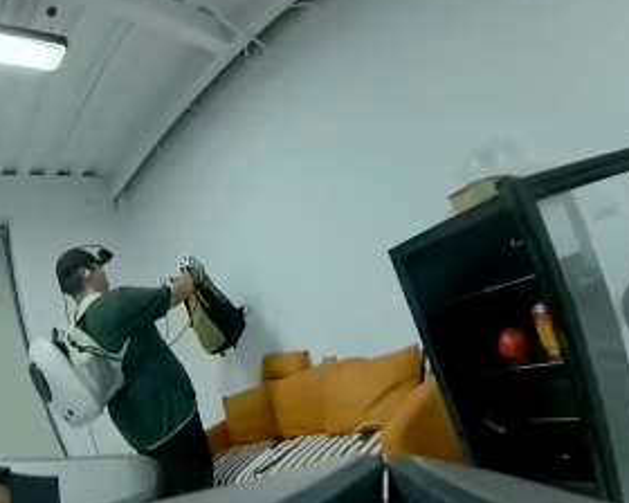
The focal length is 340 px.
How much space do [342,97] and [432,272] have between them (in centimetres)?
126.1

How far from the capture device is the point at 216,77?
2317 millimetres

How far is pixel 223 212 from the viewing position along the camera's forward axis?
2.26 metres

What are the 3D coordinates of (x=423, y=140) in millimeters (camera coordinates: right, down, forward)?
(473, -510, 1446)

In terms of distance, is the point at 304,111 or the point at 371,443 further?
the point at 304,111

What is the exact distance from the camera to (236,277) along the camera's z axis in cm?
218.5

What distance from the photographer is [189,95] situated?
2.31 metres

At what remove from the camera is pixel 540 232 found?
463 mm

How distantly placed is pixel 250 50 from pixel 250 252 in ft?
4.32

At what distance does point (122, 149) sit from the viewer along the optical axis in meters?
2.83

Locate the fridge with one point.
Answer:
[544, 337]

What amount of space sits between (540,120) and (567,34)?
1.346ft

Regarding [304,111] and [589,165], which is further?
[304,111]

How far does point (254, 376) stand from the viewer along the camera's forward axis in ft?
6.98

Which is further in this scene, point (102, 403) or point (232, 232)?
point (232, 232)

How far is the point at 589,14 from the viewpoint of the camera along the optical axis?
38.68 inches

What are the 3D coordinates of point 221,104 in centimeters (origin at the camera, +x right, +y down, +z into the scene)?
(-65.2, -100.0, 227.8)

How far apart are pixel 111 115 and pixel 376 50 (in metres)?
2.00
